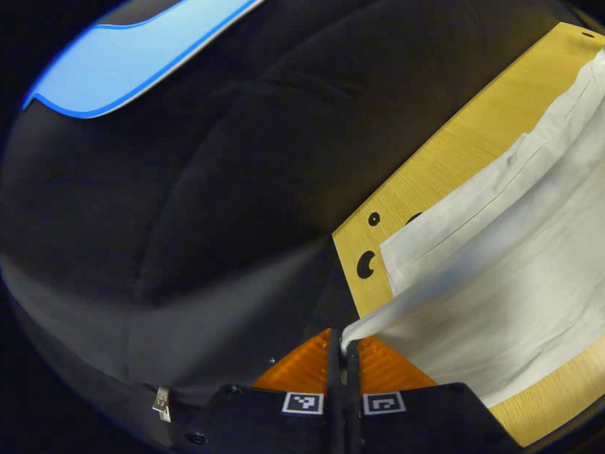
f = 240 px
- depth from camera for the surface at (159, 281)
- About 31.7 centimetres
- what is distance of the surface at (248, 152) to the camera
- About 23.6 centimetres
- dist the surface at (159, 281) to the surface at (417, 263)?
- About 37.8 centimetres
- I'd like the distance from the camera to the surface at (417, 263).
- About 26.1 centimetres
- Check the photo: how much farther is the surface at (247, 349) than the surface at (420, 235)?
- About 11.7 centimetres
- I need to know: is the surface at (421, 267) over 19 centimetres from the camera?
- Yep
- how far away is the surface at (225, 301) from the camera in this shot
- About 37.7 centimetres
